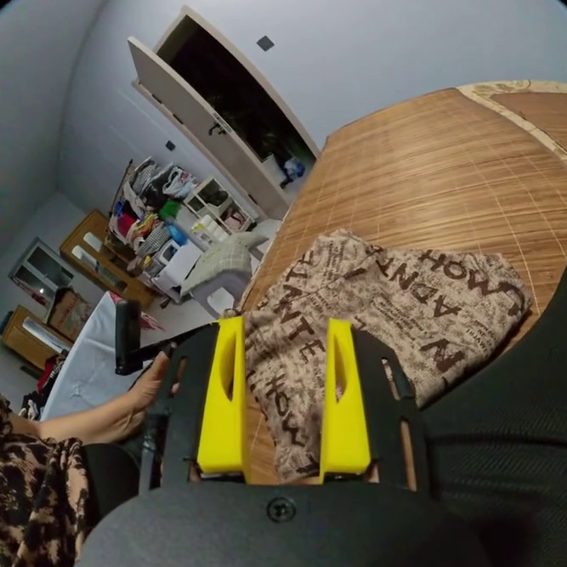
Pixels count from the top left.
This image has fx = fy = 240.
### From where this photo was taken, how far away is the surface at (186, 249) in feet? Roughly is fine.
10

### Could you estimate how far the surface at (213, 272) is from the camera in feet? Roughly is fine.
4

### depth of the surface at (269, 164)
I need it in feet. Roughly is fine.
13

